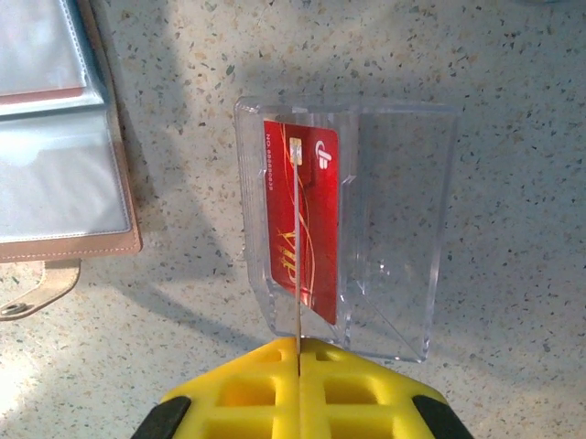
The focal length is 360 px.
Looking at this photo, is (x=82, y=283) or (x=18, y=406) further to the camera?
(x=18, y=406)

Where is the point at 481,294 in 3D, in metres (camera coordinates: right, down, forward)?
(0.109, 0.042, 0.207)

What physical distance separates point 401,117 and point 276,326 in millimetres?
140

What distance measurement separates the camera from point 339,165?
130 mm

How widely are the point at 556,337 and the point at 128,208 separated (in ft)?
0.851

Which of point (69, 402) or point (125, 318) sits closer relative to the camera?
point (125, 318)

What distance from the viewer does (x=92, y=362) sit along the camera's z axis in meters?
0.241

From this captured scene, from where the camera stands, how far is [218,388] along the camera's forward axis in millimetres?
66

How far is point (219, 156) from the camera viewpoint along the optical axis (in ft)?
0.603

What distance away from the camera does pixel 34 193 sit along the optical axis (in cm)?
18.4

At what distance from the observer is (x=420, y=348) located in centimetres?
22.4

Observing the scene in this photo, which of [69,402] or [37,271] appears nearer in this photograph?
[37,271]

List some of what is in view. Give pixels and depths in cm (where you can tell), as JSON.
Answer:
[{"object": "thin card", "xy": [316, 229], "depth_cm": 15.0}, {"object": "clear stand", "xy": [403, 230]}]

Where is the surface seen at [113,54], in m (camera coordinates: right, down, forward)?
(-0.086, -0.080, 0.168)

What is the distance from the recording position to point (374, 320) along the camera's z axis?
217 mm

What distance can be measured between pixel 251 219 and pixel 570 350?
21.2 cm

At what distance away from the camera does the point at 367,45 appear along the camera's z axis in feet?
0.528

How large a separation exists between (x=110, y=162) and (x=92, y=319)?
0.367 feet
